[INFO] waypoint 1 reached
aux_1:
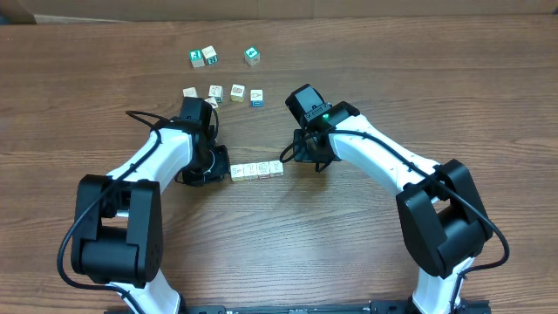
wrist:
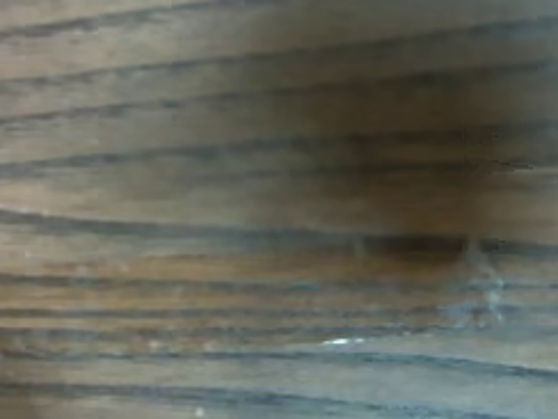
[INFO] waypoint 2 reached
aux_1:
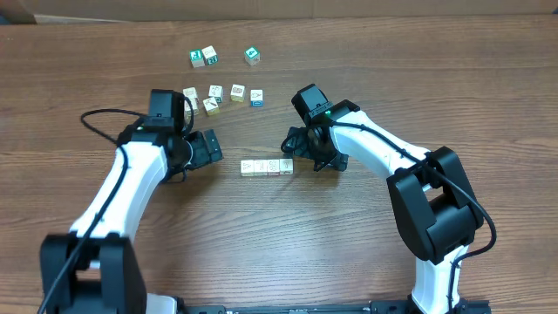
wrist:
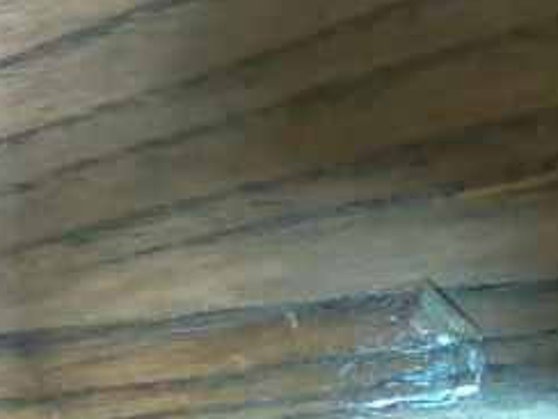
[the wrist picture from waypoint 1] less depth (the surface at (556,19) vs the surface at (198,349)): surface at (556,19)
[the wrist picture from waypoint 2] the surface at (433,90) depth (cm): 8
